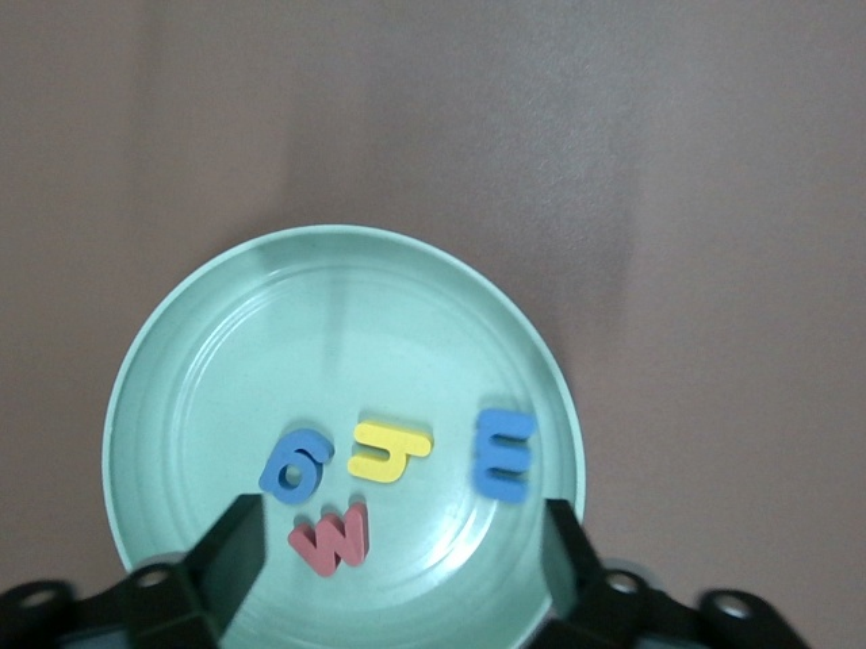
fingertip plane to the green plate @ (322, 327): 2.8 inches
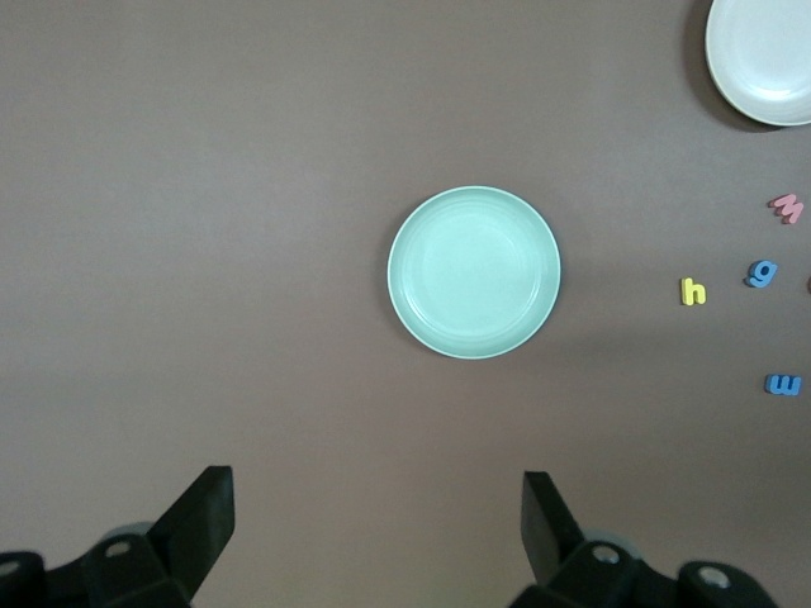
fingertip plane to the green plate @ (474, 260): 16.9 inches
